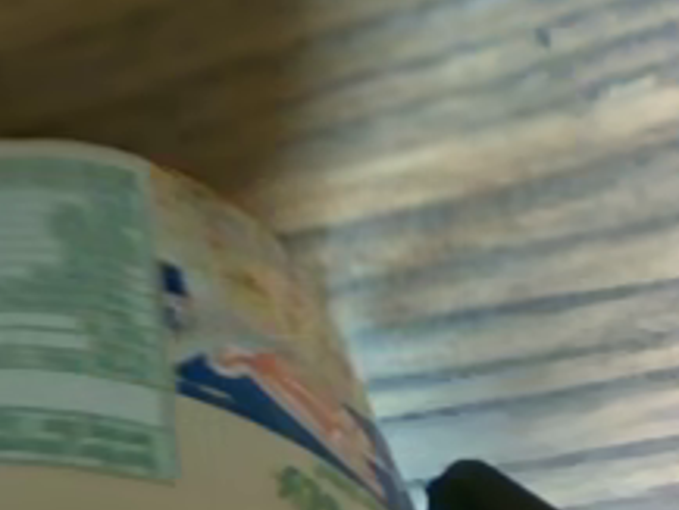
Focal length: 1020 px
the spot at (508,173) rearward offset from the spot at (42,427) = 51 mm.
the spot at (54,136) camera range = 98 mm.
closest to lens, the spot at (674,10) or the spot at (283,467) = The spot at (283,467).
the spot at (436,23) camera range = 102 mm.
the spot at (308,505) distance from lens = 68 mm.
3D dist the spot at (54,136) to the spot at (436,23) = 39 mm.
